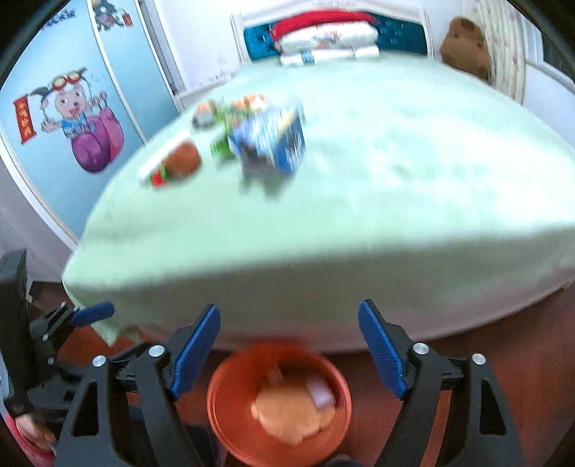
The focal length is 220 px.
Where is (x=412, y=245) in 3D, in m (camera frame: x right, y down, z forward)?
(0.094, -0.003, 0.150)

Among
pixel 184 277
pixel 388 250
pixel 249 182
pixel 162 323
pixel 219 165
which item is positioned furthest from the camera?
pixel 162 323

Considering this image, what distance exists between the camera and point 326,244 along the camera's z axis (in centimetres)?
16.4

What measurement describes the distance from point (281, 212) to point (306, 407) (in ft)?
1.432

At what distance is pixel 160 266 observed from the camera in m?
0.206

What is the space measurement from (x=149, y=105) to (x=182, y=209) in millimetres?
1779

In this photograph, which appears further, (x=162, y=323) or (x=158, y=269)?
(x=162, y=323)

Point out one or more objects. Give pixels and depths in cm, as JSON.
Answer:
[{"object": "blue carton", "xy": [277, 144], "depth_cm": 18.8}]

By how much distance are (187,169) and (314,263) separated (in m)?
0.216

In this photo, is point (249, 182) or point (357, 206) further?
point (249, 182)

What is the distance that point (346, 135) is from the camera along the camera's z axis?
0.254m

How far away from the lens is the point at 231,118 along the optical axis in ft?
0.839

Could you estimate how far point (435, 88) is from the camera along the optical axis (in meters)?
0.438

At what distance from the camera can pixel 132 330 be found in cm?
42.1

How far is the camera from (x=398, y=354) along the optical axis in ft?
0.230

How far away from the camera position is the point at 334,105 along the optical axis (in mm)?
363

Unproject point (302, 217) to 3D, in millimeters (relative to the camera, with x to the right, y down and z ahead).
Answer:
(11, -27, 182)

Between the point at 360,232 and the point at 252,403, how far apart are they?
0.480 meters
